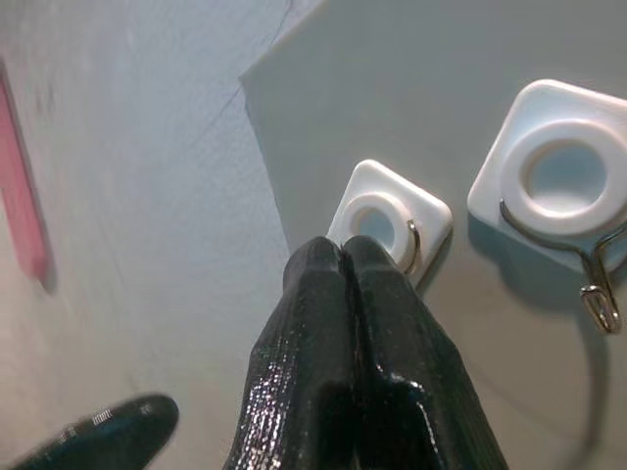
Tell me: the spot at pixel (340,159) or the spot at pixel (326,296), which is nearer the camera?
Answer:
spot at pixel (326,296)
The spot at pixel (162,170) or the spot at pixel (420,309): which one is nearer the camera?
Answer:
spot at pixel (420,309)
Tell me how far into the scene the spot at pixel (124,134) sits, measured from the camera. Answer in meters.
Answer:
0.277
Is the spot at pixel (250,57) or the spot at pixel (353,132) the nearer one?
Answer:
spot at pixel (353,132)
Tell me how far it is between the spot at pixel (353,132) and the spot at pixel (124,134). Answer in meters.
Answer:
0.196
